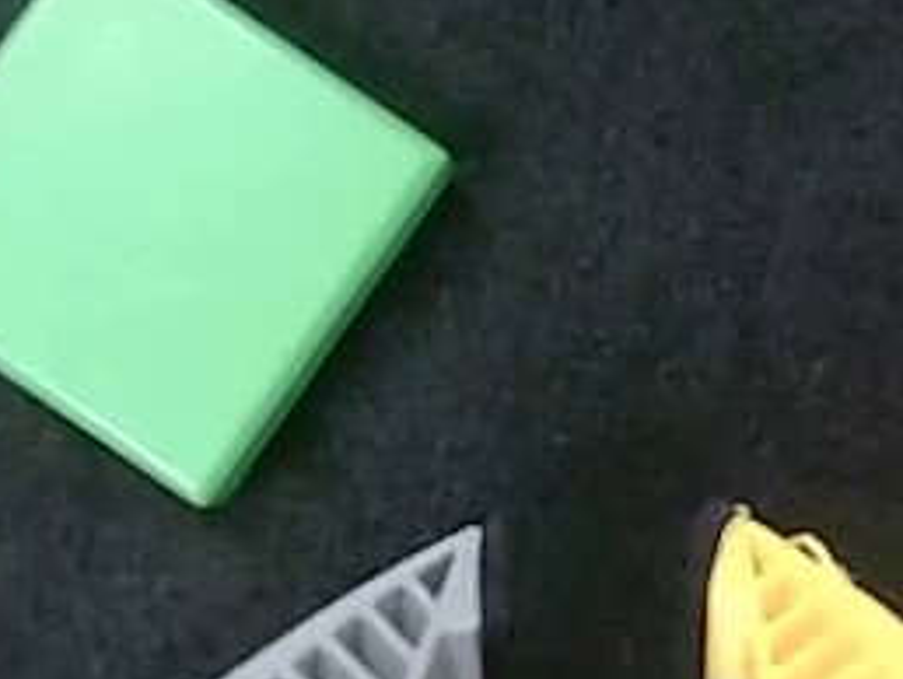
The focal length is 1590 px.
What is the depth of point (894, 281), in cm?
14.1
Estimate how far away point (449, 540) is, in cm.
12.5
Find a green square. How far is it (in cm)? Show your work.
Pixel: (148, 208)
Edges: (29, 391), (274, 33)
Size in the image = √((274 - 29)² + (391 - 33)²) = 434 px
Real size ≈ 3.4 cm
Depth = focal length × real size / size in the image = 1590 × 3.4 / 434 = 12.5 cm
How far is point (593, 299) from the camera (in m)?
0.139
